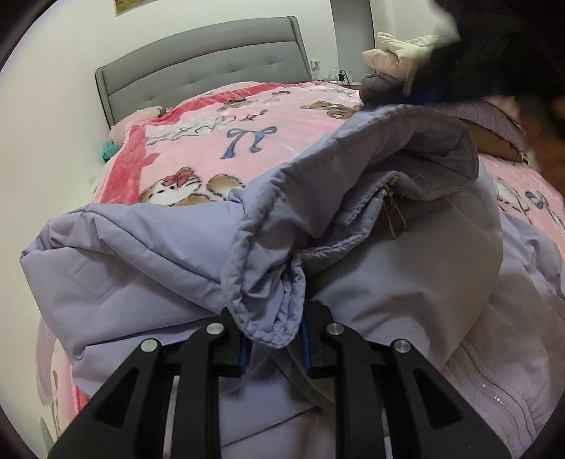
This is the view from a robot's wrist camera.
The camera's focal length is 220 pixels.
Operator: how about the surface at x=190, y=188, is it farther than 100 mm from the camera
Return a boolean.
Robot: True
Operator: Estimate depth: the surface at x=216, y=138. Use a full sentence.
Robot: Along the camera's viewing axis, the surface at x=216, y=138 is 51.2 cm out.
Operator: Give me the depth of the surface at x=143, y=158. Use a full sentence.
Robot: The z-distance from the camera to the surface at x=143, y=158 is 53.3 cm.
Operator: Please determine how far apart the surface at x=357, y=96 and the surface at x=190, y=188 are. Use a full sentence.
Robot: From the surface at x=357, y=96 to the surface at x=190, y=188 it is 84.6 cm.
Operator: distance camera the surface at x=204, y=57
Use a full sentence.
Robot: Seen from the camera, the surface at x=204, y=57 lies at a depth of 104.2 cm.
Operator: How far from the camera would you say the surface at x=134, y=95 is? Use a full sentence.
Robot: The surface at x=134, y=95 has a depth from the camera of 97.1 cm.
